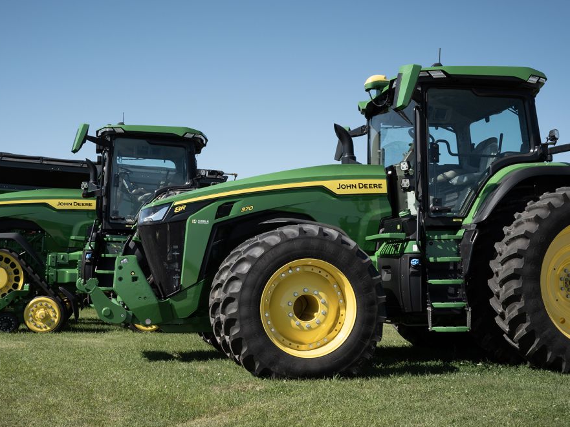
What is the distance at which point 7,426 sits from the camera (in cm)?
437

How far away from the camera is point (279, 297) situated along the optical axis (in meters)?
6.13

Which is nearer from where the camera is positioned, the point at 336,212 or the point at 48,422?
the point at 48,422

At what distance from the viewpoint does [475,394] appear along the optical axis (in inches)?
210

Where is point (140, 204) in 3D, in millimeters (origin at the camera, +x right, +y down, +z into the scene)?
(-2460, -154, 11377)

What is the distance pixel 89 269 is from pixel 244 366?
18.7 ft

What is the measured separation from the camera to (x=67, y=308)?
10.7 meters

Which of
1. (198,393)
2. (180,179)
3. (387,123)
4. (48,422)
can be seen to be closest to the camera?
(48,422)

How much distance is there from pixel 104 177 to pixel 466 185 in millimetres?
6536

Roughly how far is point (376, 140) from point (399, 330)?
246 centimetres

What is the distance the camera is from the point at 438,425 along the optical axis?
441 centimetres

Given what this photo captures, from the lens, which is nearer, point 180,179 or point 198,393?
point 198,393

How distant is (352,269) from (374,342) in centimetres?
68

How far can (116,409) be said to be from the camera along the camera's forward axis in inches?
190

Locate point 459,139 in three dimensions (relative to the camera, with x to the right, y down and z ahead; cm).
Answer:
(182, -77, 713)

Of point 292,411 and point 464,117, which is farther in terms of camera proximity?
point 464,117

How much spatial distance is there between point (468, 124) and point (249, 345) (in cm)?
333

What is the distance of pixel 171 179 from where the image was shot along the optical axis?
11.6 m

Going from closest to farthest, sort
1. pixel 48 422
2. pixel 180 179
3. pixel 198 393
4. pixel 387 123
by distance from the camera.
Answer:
pixel 48 422 → pixel 198 393 → pixel 387 123 → pixel 180 179

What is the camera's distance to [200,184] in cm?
1150

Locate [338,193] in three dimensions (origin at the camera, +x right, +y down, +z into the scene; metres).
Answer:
(0.54, -0.20, 6.89)

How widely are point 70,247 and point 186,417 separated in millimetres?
7775

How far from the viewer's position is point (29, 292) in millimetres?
10394
